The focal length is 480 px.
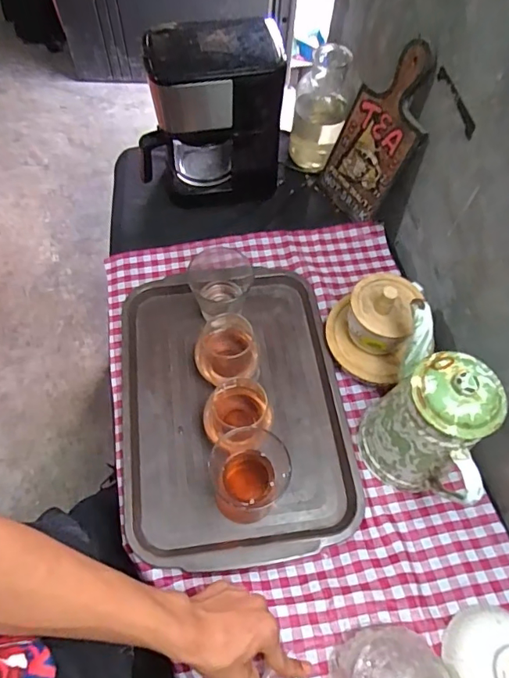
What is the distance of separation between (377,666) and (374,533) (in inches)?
5.96

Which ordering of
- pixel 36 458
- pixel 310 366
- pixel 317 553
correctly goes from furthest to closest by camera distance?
pixel 36 458
pixel 310 366
pixel 317 553

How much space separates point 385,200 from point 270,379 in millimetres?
354

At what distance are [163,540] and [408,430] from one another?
1.066 ft

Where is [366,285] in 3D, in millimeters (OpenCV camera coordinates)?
(154, -74, 662)

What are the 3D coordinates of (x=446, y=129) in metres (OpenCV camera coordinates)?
(0.263, -0.288, 0.656)

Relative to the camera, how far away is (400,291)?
64.8cm

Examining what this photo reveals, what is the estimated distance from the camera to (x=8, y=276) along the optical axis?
1475mm

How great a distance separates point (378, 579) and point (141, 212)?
2.238ft

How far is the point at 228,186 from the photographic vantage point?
0.822 metres

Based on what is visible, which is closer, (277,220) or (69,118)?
(277,220)

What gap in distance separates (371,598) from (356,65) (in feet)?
2.992

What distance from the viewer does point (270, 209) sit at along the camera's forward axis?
86.6cm

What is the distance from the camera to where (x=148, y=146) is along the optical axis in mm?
759

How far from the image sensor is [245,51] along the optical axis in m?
0.665

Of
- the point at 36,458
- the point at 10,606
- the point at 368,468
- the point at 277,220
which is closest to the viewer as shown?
the point at 10,606

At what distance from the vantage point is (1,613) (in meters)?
0.315

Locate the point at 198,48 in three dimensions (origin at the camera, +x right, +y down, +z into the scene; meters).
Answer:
(-0.080, -0.413, 0.664)

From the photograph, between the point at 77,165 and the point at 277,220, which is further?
the point at 77,165

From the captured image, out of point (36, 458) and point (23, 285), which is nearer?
point (36, 458)

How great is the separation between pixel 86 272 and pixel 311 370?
3.551 ft

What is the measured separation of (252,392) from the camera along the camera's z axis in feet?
2.100

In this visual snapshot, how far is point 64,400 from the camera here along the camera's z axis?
1355 mm
